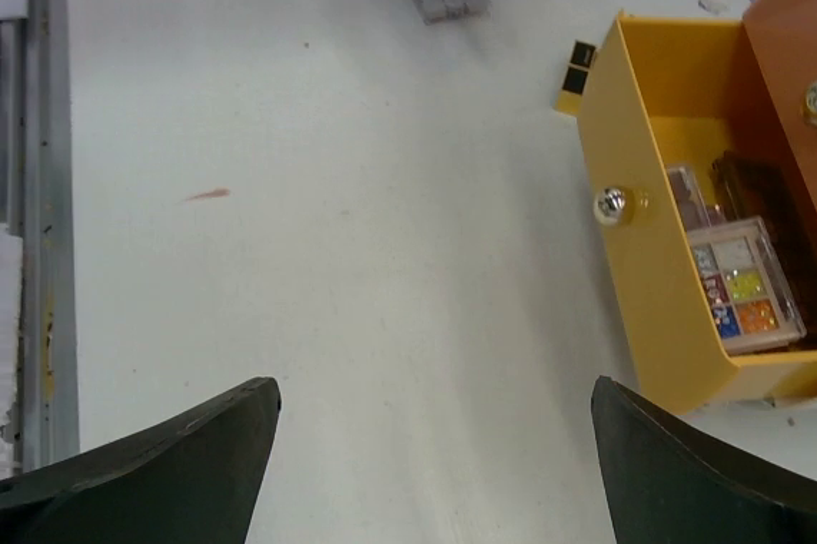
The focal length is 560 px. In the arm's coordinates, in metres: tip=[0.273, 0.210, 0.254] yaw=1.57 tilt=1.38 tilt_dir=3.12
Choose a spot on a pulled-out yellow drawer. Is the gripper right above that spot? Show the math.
Pulled-out yellow drawer: at (631, 266)
Spot straight below the gripper: (404, 529)
Offset right in the picture ≈ 0.117 m
Offset up in the picture ≈ 0.126 m
Picture right, in the arm's axes = (cos(yaw), sin(yaw)) = (cos(1.57), sin(1.57)) = (0.001, 1.000)
Picture up, in the arm's axes = (-sin(yaw), cos(yaw)) = (-1.000, 0.001)
Move = offset right × picture right + offset up × picture up = 0.117 × (0.001, 1.000) + 0.126 × (-1.000, 0.001) = (-0.126, 0.117) m
New position = tip + move = (0.273, 0.210) + (-0.126, 0.117) = (0.147, 0.327) m
Length of the move = √((-0.126)² + 0.117²) = 0.172 m
Lined up (within 0.02 m)? 0.172 ≥ 0.02, so no
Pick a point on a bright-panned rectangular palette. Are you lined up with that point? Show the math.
Bright-panned rectangular palette: at (744, 285)
Spot straight below the gripper: (404, 529)
Offset right in the picture ≈ 0.171 m
Offset up in the picture ≈ 0.109 m
Picture right, in the arm's axes = (cos(yaw), sin(yaw)) = (cos(1.57), sin(1.57)) = (0.001, 1.000)
Picture up, in the arm's axes = (-sin(yaw), cos(yaw)) = (-1.000, 0.001)
Move = offset right × picture right + offset up × picture up = 0.171 × (0.001, 1.000) + 0.109 × (-1.000, 0.001) = (-0.109, 0.171) m
New position = tip + move = (0.273, 0.210) + (-0.109, 0.171) = (0.164, 0.381) m
Length of the move = √((-0.109)² + 0.171²) = 0.203 m
Lined up (within 0.02 m)? 0.203 ≥ 0.02, so no
